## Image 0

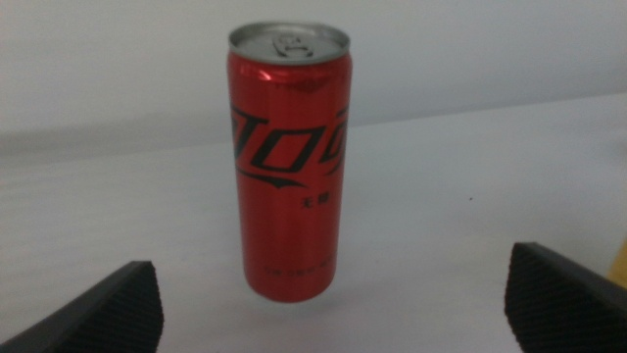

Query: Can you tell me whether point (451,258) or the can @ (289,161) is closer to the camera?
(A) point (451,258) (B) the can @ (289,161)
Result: B
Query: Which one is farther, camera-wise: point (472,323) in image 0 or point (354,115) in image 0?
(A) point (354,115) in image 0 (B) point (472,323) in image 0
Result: A
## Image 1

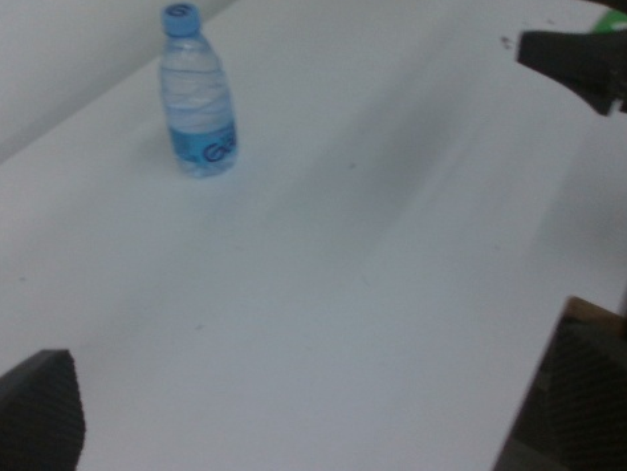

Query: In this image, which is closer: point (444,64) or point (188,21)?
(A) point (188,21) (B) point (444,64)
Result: A
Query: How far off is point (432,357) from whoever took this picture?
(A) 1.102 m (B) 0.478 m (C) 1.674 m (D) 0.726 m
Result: B
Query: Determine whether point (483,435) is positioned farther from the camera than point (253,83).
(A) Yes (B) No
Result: B
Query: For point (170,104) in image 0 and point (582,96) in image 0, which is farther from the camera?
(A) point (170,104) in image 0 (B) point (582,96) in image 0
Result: B
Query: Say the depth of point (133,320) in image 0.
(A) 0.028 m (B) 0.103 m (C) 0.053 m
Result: B
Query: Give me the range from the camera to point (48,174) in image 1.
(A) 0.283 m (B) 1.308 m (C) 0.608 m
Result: C
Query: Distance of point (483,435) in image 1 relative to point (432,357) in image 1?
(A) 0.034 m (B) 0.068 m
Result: B
